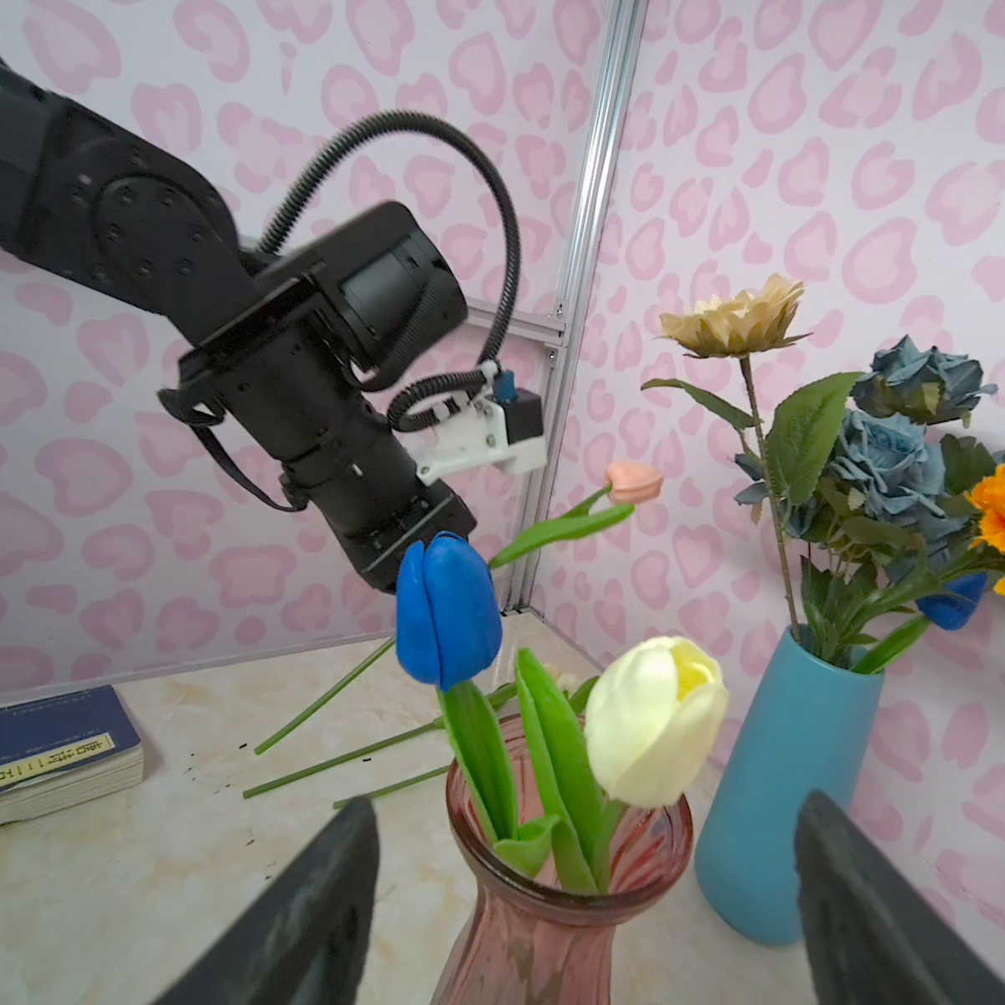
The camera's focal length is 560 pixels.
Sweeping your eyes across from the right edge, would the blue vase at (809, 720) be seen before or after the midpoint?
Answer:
before
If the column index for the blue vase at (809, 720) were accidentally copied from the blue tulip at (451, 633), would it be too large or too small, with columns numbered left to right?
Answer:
too small
